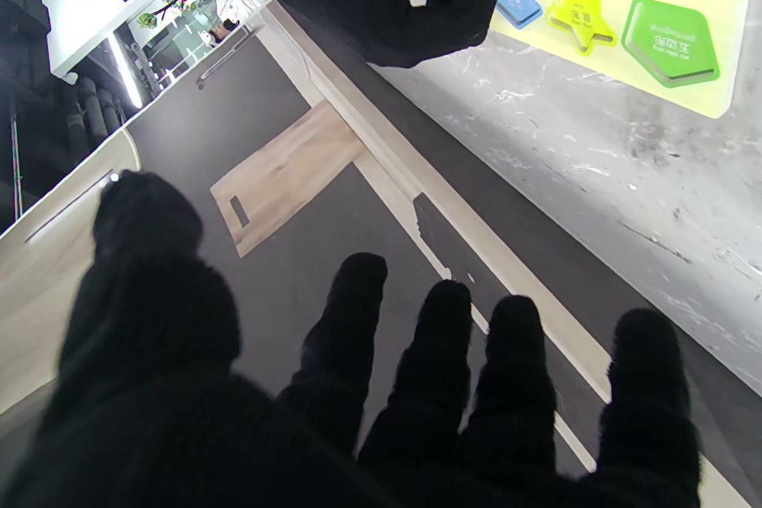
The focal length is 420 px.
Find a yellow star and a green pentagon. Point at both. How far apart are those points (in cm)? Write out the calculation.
Yellow star: at (581, 21), depth ≈ 23.0 cm
Green pentagon: at (671, 40), depth ≈ 19.0 cm
Difference across the image ≈ 3.6 cm
Depth difference = 23.0 − 19.0 = 4.0 cm
Straight-line distance = √(difference across the image² + depth difference²) = √(3.6² + 4.0²) = 5.4 cm
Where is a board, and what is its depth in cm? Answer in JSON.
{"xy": [711, 99], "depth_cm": 19.5}
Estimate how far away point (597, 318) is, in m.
0.490
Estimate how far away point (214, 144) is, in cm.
93.6
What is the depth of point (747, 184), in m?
0.218
